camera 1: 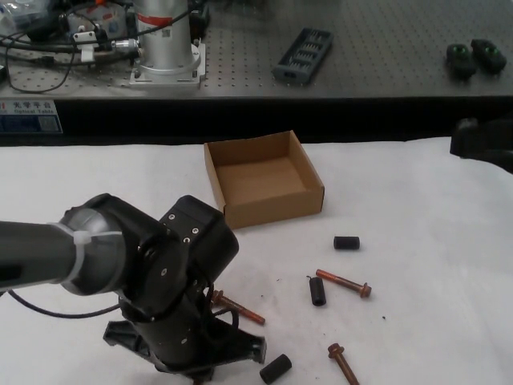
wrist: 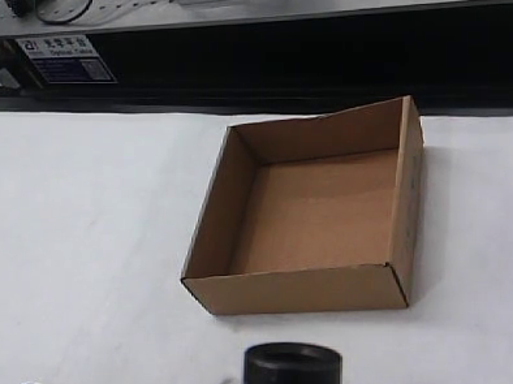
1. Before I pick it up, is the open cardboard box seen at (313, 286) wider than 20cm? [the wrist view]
no
